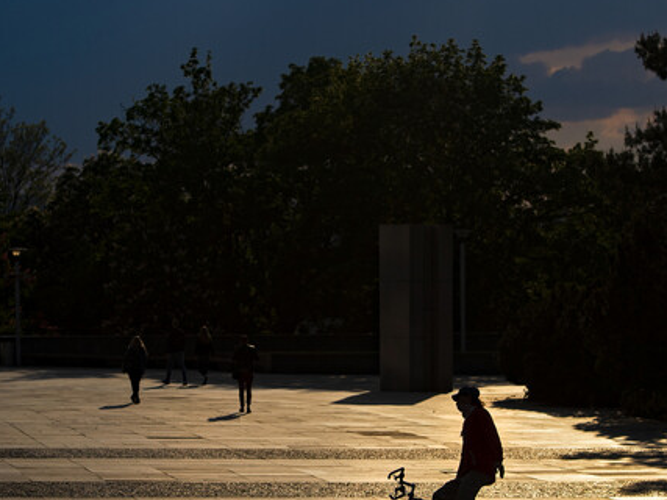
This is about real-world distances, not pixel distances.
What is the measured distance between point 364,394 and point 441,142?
24112mm

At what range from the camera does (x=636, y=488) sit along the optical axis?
19.8m

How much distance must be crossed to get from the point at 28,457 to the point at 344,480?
5.04m

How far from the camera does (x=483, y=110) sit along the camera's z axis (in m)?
64.1

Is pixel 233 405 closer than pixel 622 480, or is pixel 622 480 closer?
pixel 622 480

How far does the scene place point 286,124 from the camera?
2651 inches

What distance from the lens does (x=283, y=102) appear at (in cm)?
7509

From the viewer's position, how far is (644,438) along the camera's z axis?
92.0 feet

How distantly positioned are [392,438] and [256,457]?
14.6 ft

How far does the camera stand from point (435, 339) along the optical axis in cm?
4091

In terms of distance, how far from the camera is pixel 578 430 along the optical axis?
2967cm

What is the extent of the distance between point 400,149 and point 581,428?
108ft

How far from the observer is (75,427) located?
2725 centimetres

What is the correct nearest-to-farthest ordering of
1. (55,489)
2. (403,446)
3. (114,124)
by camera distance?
(55,489) → (403,446) → (114,124)

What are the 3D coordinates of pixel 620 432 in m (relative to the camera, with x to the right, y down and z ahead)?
(5.59, 3.56, 29.55)

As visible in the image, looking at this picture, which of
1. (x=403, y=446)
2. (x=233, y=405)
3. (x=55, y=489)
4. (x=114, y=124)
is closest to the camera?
(x=55, y=489)

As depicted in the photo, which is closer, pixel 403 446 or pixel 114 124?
pixel 403 446

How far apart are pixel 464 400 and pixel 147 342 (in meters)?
48.8

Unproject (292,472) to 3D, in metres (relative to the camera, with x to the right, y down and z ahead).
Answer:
(-0.55, 3.05, 20.43)

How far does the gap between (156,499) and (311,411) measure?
1570cm

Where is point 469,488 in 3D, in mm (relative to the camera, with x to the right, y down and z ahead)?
(1148, 2012, 12680)

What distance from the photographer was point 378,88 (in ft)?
209
